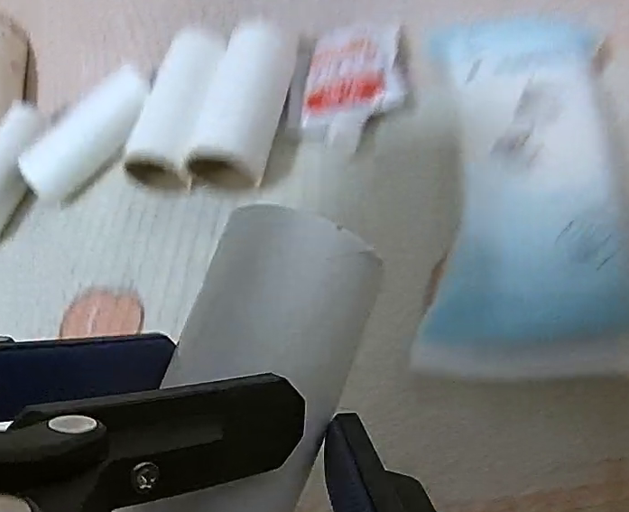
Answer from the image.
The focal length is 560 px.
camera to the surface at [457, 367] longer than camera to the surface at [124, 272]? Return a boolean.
false
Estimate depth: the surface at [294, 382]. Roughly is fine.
roughly 4 inches
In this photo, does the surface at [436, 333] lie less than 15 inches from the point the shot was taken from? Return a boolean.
true
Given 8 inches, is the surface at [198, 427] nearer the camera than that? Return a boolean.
true
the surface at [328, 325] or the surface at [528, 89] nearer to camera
the surface at [328, 325]
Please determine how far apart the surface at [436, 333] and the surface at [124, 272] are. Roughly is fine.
roughly 7 inches
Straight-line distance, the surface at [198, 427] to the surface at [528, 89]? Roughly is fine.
roughly 9 inches
